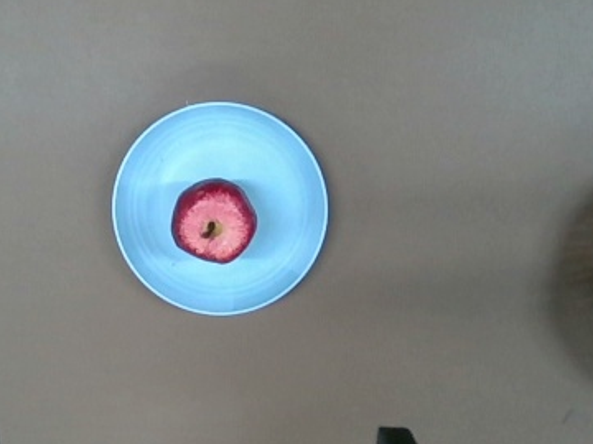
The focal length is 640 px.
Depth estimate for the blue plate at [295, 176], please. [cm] It's about 59.7 cm away.
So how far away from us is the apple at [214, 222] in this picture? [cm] I'd estimate 52.8 cm.
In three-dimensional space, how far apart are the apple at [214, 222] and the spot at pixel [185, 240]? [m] I get 0.030 m.
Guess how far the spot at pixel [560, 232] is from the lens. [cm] It's about 63.9 cm away.
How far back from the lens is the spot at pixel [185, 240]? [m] It's about 0.533 m away.
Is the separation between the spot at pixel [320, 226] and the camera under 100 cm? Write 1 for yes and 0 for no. 1
